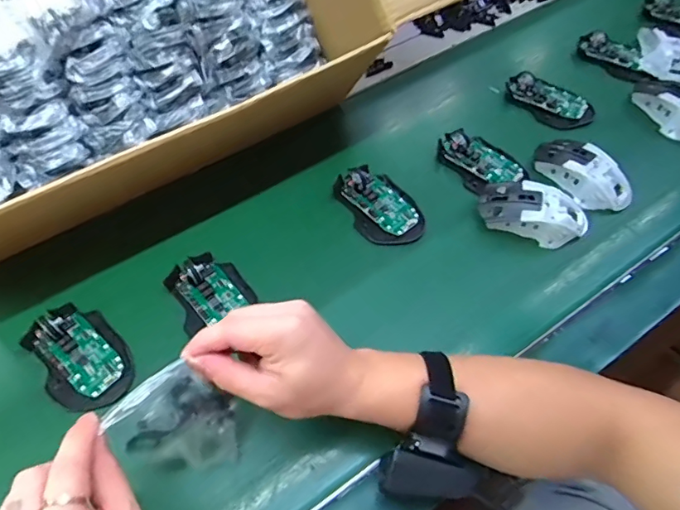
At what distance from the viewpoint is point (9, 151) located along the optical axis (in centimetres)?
51.6

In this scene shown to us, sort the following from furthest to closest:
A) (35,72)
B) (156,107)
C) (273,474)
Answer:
(156,107) > (35,72) > (273,474)

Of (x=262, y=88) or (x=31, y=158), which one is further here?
(x=262, y=88)

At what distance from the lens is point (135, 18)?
0.556 metres

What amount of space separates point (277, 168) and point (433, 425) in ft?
1.416

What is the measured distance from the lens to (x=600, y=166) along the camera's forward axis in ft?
1.806

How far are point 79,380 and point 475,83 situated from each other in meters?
1.089

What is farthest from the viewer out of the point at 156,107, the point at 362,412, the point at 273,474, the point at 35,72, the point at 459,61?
the point at 459,61

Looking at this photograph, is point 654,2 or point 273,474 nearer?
point 273,474

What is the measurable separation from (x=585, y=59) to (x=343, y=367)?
602 millimetres

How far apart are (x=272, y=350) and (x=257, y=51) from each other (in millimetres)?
407

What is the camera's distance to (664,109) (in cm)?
61.7

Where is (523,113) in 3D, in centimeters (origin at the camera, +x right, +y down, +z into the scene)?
(23.9, -18.3, 65.1)

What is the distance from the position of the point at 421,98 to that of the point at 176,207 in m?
0.853

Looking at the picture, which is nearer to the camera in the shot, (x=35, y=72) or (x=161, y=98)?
(x=35, y=72)

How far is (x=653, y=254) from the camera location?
545 millimetres

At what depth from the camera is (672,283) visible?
527 millimetres

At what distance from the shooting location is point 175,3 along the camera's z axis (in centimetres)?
56.3

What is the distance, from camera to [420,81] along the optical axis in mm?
1283

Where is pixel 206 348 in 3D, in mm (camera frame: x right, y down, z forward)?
(-94, 66, 354)

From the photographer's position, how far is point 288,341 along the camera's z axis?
0.349m

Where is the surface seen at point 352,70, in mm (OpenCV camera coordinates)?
(14, -209, 569)

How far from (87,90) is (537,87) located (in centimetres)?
54.5
